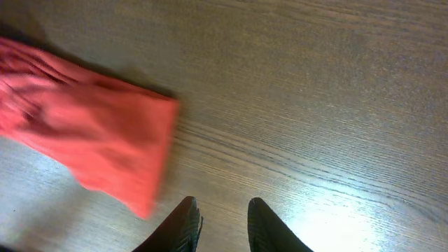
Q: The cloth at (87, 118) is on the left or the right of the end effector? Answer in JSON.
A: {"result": "left"}
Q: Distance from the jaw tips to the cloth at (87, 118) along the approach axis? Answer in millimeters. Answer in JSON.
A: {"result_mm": 195}
